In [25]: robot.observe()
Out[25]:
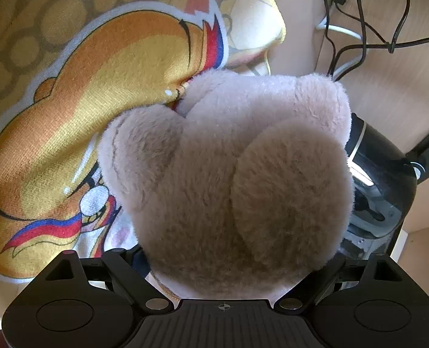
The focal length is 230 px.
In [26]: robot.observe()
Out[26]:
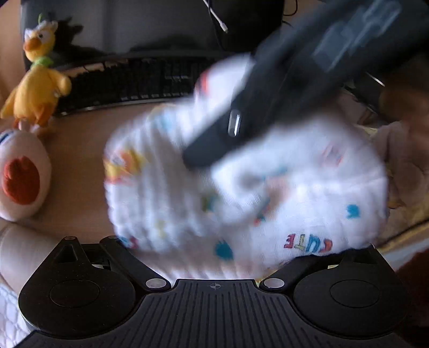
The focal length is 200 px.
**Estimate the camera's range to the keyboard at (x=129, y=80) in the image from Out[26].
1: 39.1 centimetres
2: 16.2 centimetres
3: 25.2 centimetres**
1: 39.1 centimetres

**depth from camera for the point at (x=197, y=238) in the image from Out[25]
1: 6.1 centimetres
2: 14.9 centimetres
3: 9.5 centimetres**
3: 9.5 centimetres

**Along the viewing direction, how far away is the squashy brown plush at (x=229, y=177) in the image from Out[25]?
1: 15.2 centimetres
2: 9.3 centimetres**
2: 9.3 centimetres

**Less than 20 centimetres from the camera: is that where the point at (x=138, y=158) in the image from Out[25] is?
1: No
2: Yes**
2: Yes

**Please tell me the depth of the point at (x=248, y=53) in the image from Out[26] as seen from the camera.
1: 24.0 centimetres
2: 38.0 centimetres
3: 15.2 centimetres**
2: 38.0 centimetres

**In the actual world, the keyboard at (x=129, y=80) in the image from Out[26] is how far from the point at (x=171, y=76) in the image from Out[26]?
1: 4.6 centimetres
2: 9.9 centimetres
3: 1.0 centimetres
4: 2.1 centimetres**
2: 9.9 centimetres

